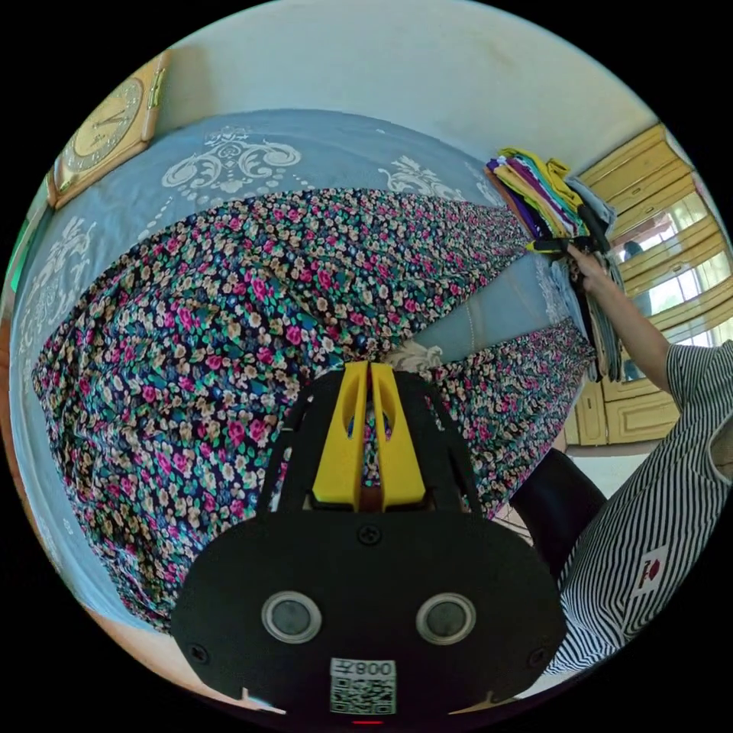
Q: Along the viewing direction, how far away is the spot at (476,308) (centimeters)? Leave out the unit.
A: 29.3
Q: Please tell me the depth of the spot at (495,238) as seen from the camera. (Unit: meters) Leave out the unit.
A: 0.367
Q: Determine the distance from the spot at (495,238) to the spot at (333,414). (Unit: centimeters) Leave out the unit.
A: 50.6
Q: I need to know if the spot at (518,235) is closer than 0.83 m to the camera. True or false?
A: true
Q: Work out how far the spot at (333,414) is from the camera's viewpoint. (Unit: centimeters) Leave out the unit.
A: 8.7
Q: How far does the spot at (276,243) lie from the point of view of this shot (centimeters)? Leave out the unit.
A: 18.8
